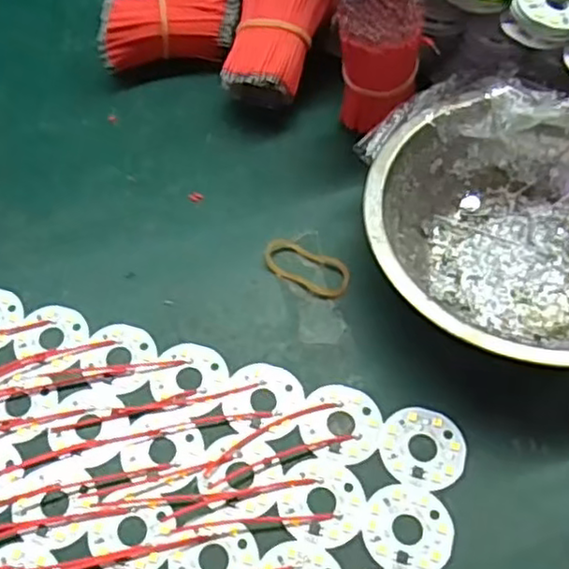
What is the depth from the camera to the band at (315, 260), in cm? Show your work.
Opposite edges: (264, 253), (348, 286)
Physical span across the view ≈ 3.9 cm
Apparent span = sqrt((348 - 264)^2 + (286 - 253)^2) = 90 px
Focal length ≈ 670 px
Depth = focal length * physical span / apparent span = 670 * 3.9 / 90 = 29.0 cm
